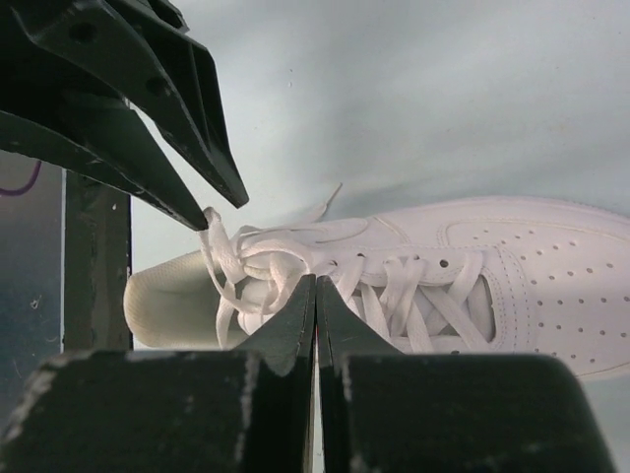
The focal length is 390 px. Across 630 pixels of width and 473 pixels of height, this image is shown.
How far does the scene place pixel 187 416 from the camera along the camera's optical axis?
31 mm

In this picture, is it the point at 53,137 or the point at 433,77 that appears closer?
the point at 53,137

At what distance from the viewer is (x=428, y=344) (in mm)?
163

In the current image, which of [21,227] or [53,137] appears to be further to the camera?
[21,227]

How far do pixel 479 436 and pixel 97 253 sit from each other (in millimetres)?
476

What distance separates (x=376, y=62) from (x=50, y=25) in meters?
0.222

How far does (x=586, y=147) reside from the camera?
0.212 meters

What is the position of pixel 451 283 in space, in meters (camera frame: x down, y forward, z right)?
(0.020, 0.173, 0.059)

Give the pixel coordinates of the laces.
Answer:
(394, 286)

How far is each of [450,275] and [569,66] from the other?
151mm

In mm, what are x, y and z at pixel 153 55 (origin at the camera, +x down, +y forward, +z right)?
(-62, 130, -57)

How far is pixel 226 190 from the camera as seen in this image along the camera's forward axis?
0.629 ft

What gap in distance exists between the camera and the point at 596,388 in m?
0.201

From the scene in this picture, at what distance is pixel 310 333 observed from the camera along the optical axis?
0.297 feet

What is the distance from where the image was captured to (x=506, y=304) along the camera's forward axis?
0.543ft

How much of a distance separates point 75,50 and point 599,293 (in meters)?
0.211

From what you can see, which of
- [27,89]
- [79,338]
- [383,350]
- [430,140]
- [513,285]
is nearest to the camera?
[383,350]

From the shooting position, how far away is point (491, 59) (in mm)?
241
